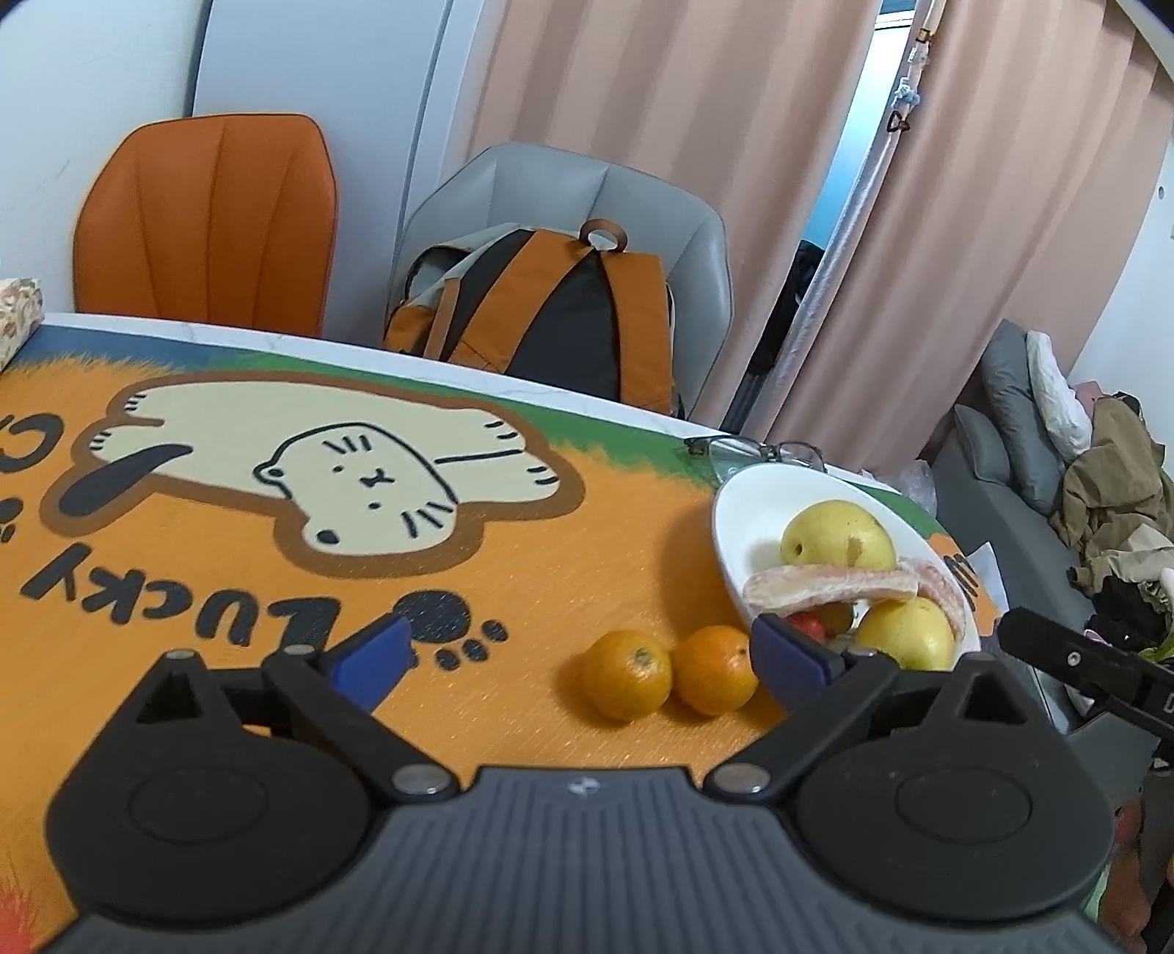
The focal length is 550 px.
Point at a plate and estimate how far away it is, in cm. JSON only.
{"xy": [756, 505], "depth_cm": 33.6}
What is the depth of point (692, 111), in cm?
111.1
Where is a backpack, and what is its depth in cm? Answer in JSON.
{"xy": [540, 306], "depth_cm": 62.0}
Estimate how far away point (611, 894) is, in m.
0.042
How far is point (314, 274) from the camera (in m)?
0.761
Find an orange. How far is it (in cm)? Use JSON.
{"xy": [625, 674], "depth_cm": 21.2}
